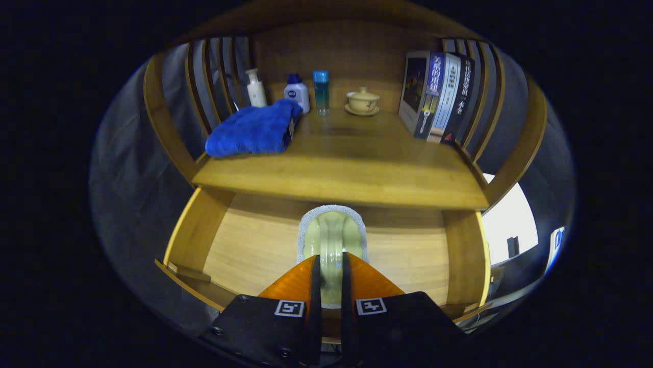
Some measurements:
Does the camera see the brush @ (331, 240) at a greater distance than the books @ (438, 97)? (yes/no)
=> no
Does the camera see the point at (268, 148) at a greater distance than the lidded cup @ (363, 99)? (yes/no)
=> no
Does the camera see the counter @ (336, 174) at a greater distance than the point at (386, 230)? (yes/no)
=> no
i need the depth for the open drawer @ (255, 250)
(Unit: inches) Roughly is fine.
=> The open drawer @ (255, 250) sits about 11 in away.
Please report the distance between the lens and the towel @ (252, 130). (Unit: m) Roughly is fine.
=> About 0.25 m from the camera.
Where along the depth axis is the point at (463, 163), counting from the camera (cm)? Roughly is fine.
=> About 26 cm from the camera.
